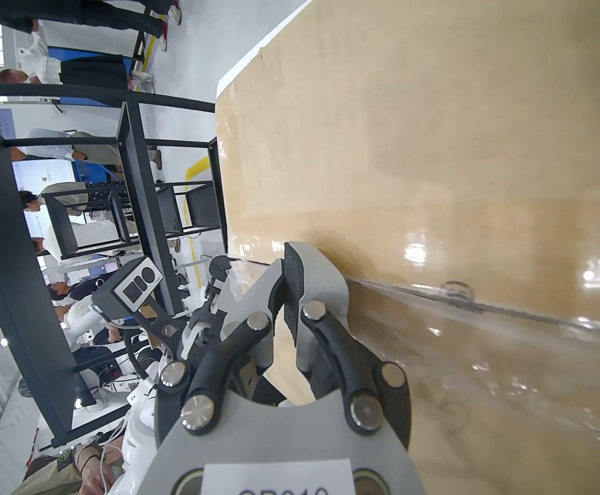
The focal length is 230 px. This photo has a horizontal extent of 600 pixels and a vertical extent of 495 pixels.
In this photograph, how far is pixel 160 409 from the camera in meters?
0.061

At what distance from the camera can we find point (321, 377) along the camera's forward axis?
0.080 meters

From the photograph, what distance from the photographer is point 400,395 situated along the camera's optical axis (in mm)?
65

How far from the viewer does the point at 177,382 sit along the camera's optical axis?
0.214 ft

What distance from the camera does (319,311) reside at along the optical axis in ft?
0.270

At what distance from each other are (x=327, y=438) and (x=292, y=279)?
0.064 meters

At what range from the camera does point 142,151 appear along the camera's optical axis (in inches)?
19.80

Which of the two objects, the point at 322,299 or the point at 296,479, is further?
the point at 322,299

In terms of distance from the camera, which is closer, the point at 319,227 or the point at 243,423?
the point at 243,423

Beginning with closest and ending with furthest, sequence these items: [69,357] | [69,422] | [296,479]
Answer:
[296,479] → [69,422] → [69,357]

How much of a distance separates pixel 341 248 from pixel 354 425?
0.260 ft

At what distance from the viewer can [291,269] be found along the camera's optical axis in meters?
0.110

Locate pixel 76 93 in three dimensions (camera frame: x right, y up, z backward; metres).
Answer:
(-0.438, 0.311, -0.410)

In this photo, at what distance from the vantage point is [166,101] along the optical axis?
534 mm

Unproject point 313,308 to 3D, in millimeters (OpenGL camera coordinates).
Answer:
(7, -23, -83)

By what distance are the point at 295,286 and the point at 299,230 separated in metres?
0.045

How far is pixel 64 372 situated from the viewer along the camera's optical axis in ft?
1.891

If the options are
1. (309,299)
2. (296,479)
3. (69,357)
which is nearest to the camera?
(296,479)

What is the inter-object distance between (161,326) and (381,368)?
0.243 meters

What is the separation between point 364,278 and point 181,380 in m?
0.086

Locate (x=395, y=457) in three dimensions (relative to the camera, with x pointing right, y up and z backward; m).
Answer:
(0.023, -0.048, -0.049)

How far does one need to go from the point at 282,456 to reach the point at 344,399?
20 mm

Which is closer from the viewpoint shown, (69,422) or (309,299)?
(309,299)
